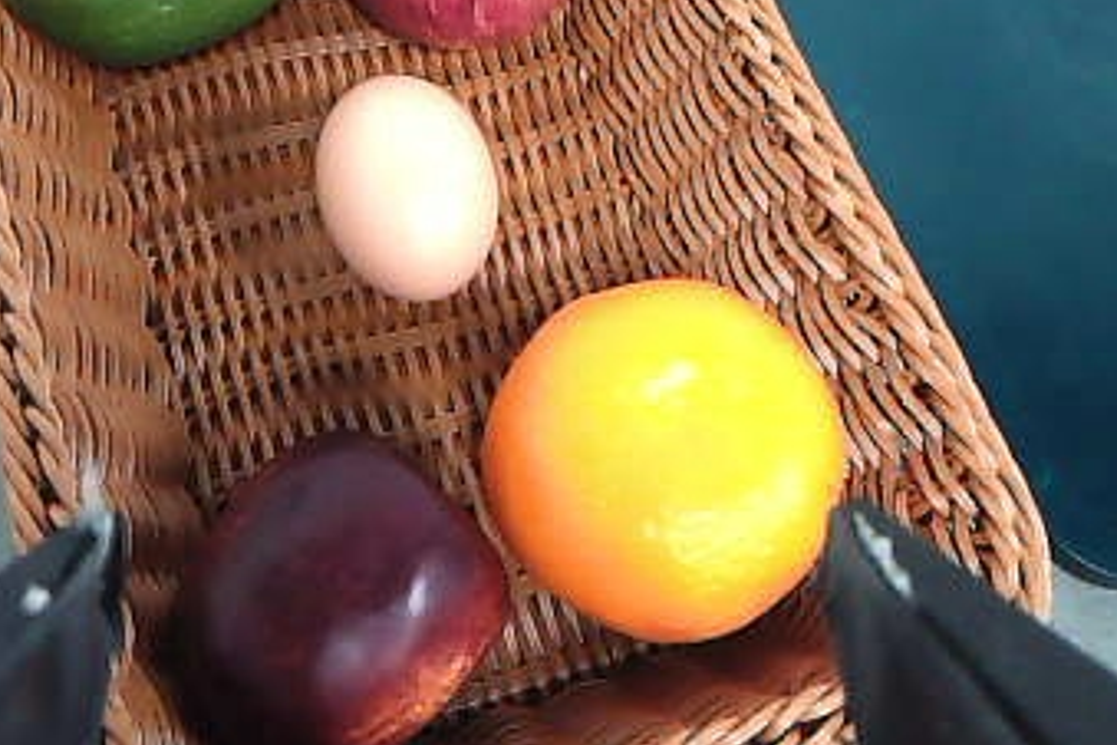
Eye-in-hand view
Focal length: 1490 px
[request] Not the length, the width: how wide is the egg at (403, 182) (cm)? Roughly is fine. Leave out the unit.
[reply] 4
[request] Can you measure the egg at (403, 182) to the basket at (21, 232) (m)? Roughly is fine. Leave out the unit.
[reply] 0.09
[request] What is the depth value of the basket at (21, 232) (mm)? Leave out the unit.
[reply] 326
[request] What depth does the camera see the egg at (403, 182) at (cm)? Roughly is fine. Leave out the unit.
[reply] 35
